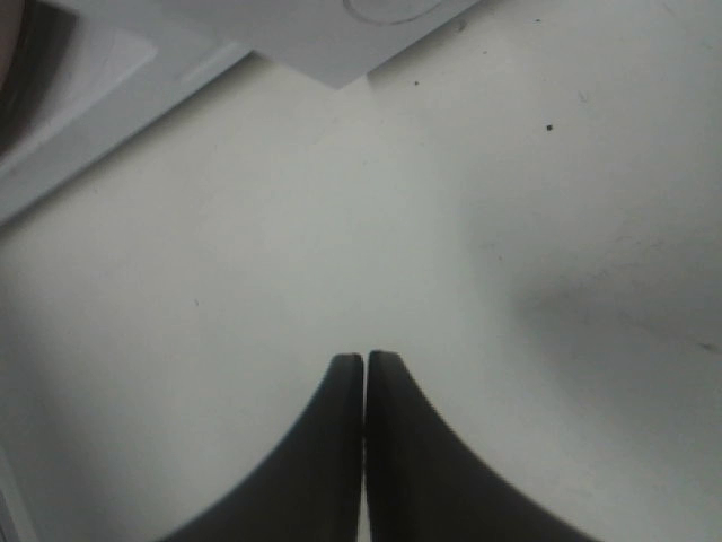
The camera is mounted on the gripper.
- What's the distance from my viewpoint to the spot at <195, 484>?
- 24.5 centimetres
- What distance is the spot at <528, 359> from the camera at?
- 17.6 centimetres
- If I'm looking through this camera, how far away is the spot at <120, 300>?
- 27.7 centimetres
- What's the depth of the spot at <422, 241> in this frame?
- 19.6 centimetres
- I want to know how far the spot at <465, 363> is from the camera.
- 18.6 centimetres
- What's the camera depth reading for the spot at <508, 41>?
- 18.4 centimetres
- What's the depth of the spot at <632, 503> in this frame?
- 15.9 centimetres
